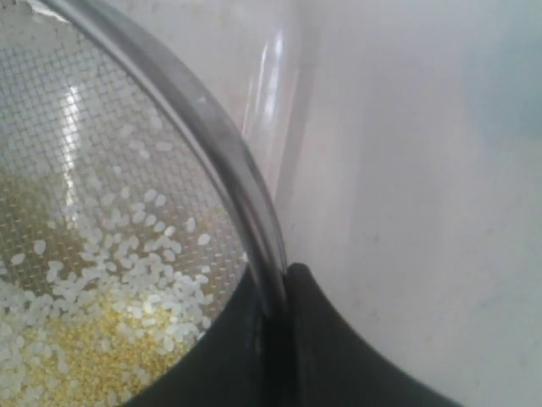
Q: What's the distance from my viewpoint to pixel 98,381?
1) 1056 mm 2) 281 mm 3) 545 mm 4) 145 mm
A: 4
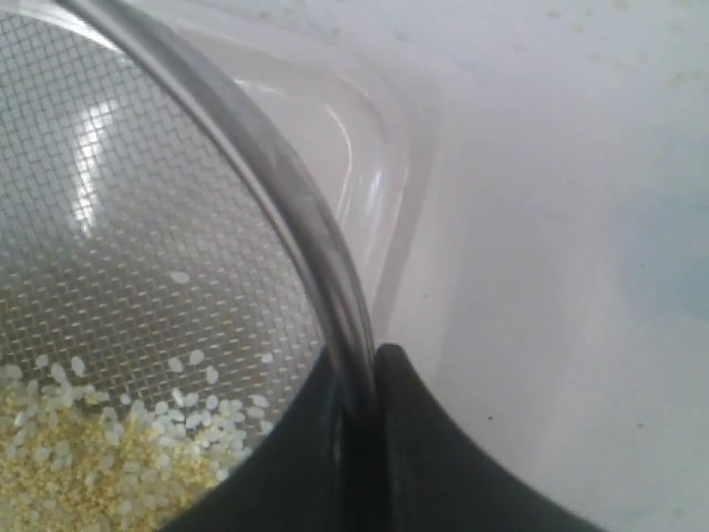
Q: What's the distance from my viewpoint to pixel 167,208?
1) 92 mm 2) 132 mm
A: 2
